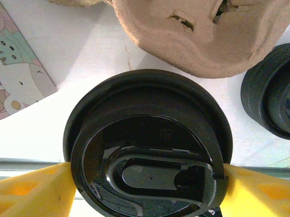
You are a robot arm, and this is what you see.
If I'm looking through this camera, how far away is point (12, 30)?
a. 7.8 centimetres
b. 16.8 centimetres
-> b
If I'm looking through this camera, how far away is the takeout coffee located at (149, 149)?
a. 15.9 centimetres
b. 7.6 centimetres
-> b
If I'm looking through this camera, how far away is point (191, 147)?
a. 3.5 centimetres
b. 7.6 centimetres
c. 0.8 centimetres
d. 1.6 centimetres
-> b
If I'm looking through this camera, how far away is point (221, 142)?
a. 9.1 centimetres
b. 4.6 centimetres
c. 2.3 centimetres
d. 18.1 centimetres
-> a
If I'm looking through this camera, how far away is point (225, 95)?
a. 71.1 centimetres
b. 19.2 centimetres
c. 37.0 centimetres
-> b
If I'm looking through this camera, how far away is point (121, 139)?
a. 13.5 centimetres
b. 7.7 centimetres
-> b
